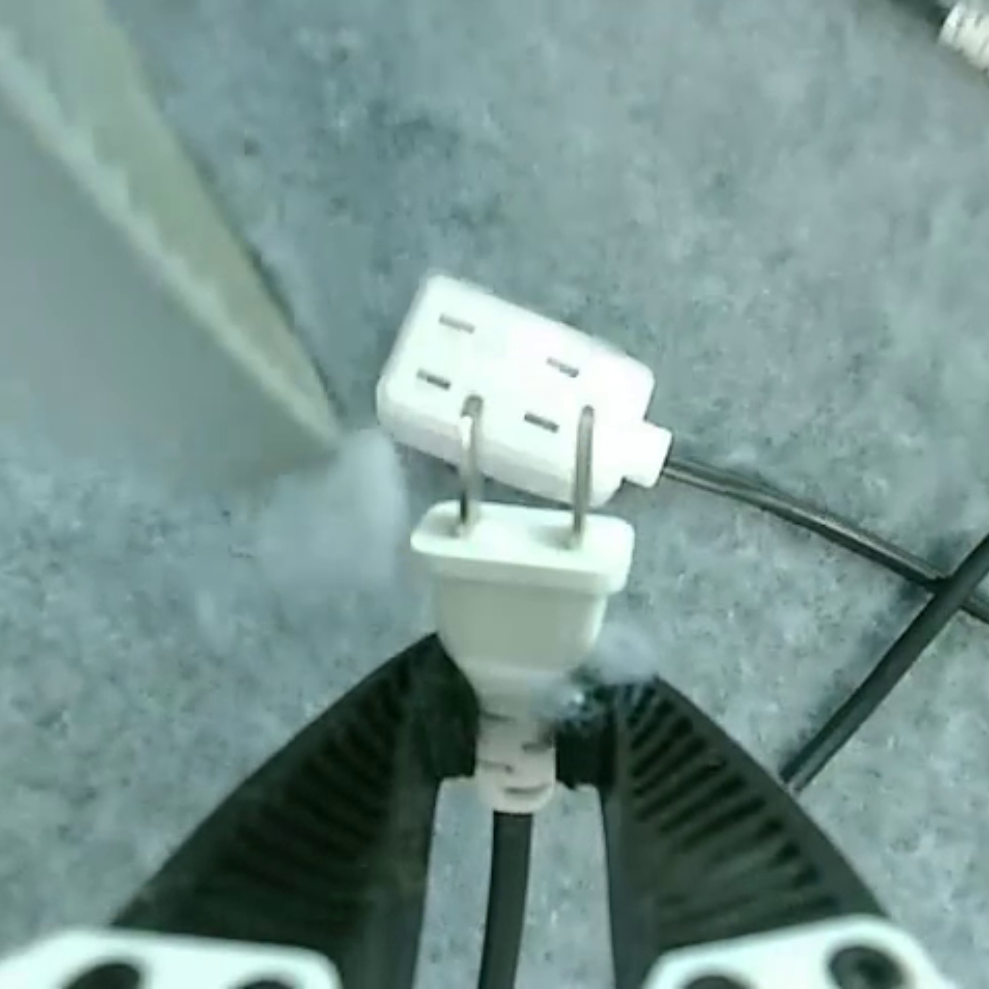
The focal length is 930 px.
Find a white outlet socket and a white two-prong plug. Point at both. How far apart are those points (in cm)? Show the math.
White outlet socket: at (515, 390), depth ≈ 17.4 cm
White two-prong plug: at (521, 581), depth ≈ 9.8 cm
Gap across the image ≈ 2.9 cm
Depth gap = 17.4 − 9.8 = 7.6 cm
Distance = √(gap across the image² + depth gap²) = √(2.9² + 7.6²) = 8.1 cm
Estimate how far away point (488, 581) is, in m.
0.10
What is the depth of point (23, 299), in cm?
18.6
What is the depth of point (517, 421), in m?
0.17
